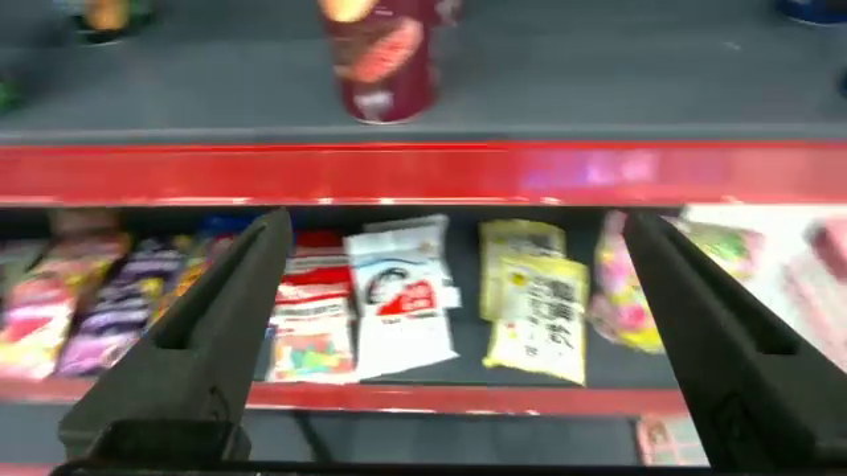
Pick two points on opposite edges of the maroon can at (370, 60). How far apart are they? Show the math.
Actual size ≈ 5.4 cm
Edges: (334, 62), (428, 59)
Size in pixels = √((428 − 334)² + (62 − 59)²) = 94 px
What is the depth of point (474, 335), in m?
0.629
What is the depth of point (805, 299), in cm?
56.6
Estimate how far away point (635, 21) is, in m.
0.356
